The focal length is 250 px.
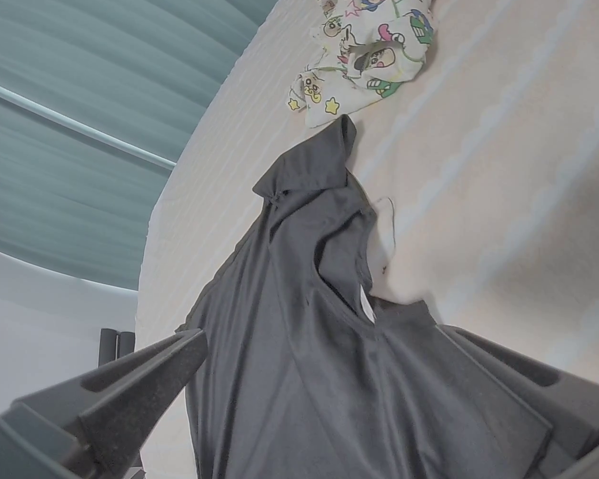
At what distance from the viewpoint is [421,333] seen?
0.154m

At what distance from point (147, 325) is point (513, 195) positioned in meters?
1.067

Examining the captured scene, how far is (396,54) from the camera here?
20.5cm

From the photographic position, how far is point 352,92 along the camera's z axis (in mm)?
267

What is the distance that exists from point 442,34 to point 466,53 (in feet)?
0.179

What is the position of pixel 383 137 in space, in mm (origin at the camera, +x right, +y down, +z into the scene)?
(89, -107, 240)

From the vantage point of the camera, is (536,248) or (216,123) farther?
(216,123)

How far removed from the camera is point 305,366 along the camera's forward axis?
21.7cm

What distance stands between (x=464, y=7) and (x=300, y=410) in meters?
0.492

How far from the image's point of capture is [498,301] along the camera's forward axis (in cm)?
13.6

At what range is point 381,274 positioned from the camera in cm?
21.1

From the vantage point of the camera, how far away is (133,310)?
2234 mm

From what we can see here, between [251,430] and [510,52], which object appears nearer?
[510,52]

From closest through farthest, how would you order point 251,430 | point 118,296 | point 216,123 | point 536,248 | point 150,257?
point 536,248, point 251,430, point 216,123, point 150,257, point 118,296

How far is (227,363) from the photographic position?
1.151 feet

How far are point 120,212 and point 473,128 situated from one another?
2176mm

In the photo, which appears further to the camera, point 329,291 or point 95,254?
point 95,254

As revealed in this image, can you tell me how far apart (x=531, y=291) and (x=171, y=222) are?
1025mm

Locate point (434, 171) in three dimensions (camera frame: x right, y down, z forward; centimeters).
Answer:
(11.7, -5.7, 19.0)

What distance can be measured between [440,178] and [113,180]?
198.3 centimetres

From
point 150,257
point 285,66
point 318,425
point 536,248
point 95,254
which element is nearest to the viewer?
point 536,248

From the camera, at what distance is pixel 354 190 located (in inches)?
9.60

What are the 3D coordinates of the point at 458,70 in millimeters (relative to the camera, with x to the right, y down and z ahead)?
(159, -164, 181)
